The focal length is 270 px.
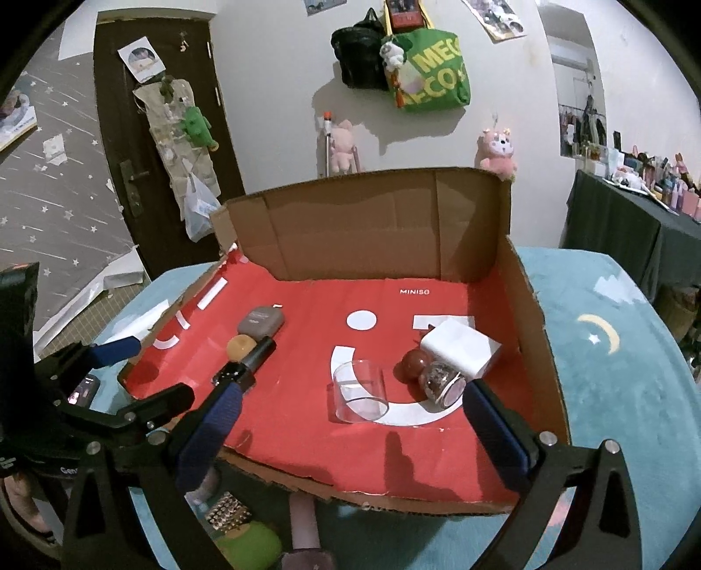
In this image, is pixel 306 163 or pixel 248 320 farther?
pixel 306 163

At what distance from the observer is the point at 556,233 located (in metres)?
1.064

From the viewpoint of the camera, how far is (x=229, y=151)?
4.202 feet

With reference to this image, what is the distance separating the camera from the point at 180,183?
974 mm

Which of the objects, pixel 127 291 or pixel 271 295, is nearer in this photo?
pixel 271 295

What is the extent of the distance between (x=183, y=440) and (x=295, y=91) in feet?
4.886

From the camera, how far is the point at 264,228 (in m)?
0.347

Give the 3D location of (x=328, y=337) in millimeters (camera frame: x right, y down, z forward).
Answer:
(-24, 34, 279)

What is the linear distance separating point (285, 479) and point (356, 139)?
4.413 feet

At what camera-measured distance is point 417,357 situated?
0.208m

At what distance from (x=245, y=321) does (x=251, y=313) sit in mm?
13

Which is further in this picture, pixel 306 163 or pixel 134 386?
pixel 306 163

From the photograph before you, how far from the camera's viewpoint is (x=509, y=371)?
0.599 feet

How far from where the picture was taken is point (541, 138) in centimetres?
82.0

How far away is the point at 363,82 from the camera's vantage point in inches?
32.67

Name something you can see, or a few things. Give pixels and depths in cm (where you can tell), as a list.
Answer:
- white box (463, 350): 20.0 cm
- brown ball (415, 362): 20.6 cm
- clear glass cup (359, 391)
- cardboard tray (532, 316): 16.0 cm
- small jar (443, 382): 18.2 cm

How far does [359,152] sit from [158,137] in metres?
0.977

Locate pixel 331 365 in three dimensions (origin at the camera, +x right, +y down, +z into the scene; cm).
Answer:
(-1.9, 5.7, 24.7)
